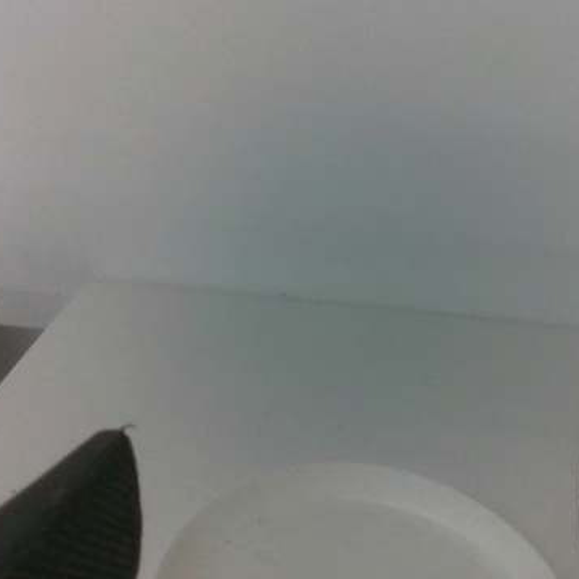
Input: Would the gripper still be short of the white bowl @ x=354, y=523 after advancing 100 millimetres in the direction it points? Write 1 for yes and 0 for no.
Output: 1
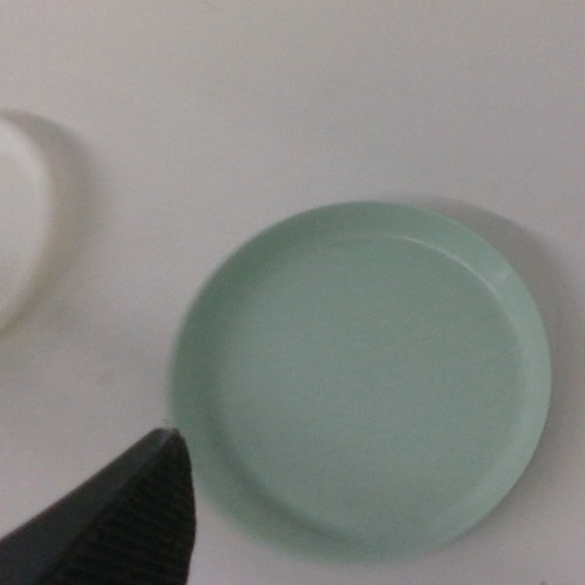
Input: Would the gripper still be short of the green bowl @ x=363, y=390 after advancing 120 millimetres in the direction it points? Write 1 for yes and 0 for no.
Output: 1
